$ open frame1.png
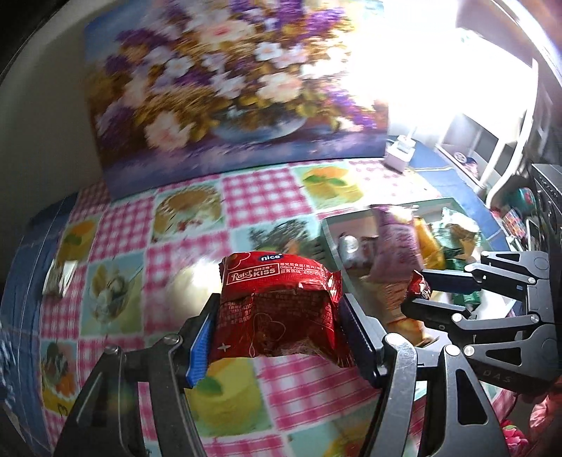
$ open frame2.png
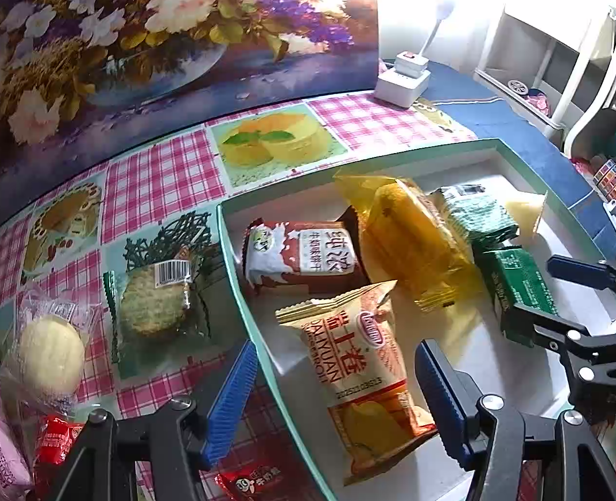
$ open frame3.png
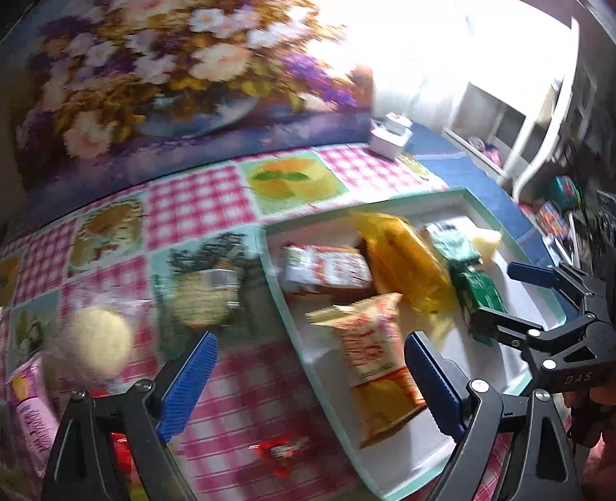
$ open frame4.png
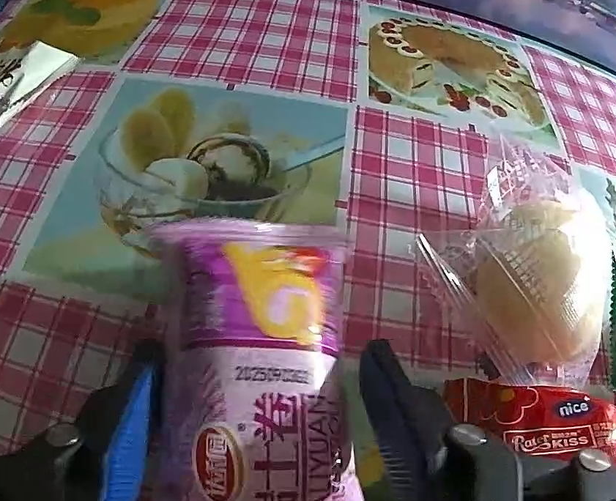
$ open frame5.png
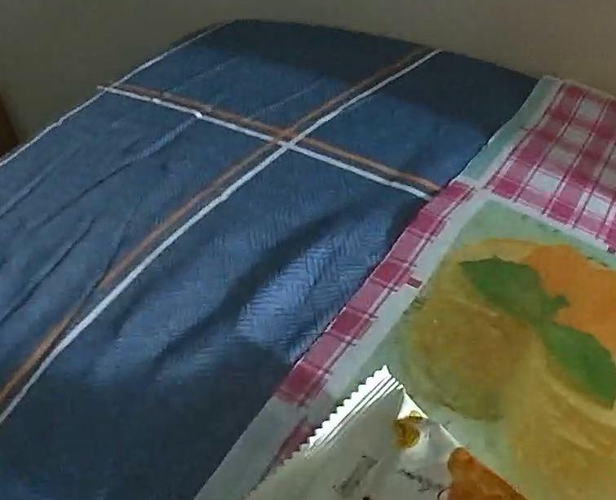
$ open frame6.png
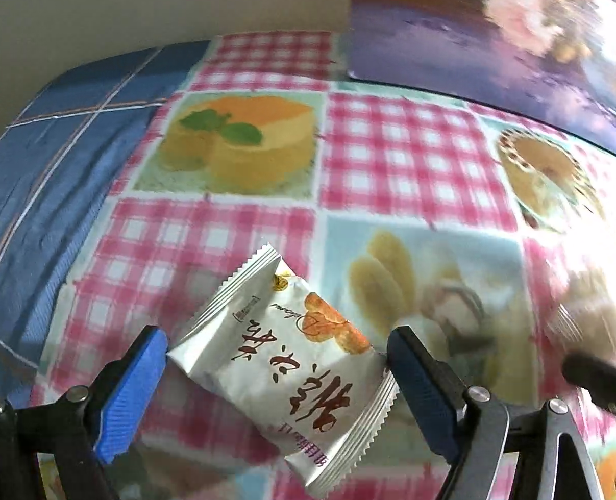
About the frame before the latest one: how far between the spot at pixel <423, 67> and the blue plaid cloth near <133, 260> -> They're about 8.1 inches apart.
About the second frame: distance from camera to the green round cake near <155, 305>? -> Around 6.5 inches.
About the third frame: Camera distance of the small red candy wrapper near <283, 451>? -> Looks like 4.6 inches.
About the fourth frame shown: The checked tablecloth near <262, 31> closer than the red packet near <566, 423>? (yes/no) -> No.
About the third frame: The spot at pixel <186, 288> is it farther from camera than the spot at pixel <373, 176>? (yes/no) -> No.
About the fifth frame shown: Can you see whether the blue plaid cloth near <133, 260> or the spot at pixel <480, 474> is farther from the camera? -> The blue plaid cloth near <133, 260> is the more distant one.
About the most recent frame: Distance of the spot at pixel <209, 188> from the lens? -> Maybe 6.8 inches.
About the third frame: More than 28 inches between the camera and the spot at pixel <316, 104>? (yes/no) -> No.
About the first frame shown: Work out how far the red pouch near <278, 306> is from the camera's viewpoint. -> Close to 3.7 inches.
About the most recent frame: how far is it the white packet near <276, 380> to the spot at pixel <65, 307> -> Straight line: 4.9 inches.
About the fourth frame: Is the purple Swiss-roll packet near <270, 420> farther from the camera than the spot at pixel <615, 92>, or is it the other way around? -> The more distant is the spot at pixel <615, 92>.
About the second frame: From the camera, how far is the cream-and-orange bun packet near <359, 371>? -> Somewhere near 4.8 inches.
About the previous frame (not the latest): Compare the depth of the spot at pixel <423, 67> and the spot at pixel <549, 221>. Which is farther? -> The spot at pixel <423, 67> lies farther out.
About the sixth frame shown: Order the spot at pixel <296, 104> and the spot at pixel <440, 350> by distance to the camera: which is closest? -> Closer: the spot at pixel <440, 350>
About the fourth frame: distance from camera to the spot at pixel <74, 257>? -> 5.9 inches or so.
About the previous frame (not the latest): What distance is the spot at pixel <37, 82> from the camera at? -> About 31.1 inches.
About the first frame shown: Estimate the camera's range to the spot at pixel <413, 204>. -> Looks like 11.3 inches.
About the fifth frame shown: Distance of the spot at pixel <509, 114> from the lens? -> I'd say 9.9 inches.
